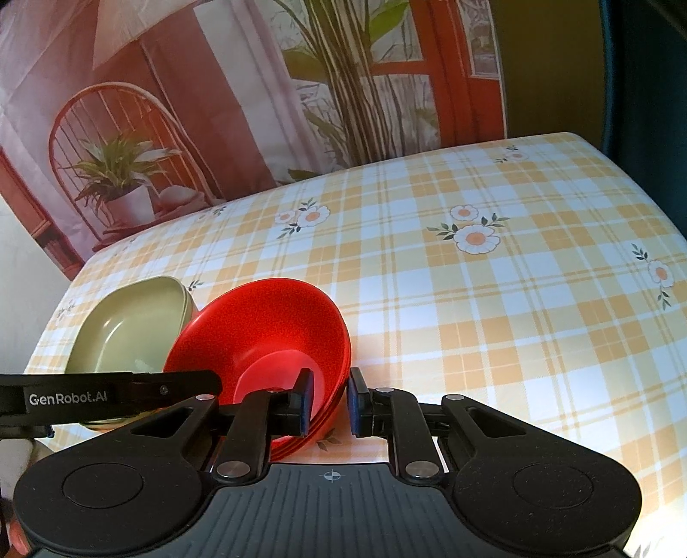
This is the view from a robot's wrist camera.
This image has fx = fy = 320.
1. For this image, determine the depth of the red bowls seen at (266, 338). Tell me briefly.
8.0 inches.
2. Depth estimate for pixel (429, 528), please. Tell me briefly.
Looks like 1.6 inches.
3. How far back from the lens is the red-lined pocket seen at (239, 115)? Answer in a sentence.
This image doesn't seem to have a red-lined pocket in it.
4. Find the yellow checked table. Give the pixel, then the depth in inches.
(493, 300), 8.3 inches
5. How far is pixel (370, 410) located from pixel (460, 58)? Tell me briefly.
Around 18.2 inches.
